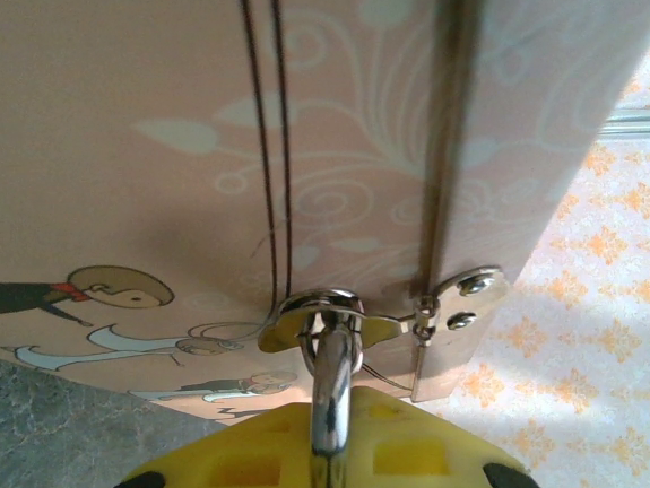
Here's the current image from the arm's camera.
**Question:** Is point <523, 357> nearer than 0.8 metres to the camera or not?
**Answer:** Yep

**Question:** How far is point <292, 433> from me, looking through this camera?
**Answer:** Maybe 73 millimetres.

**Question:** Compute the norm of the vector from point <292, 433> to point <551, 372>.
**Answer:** Around 649 millimetres.

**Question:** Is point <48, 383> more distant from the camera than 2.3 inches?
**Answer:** Yep

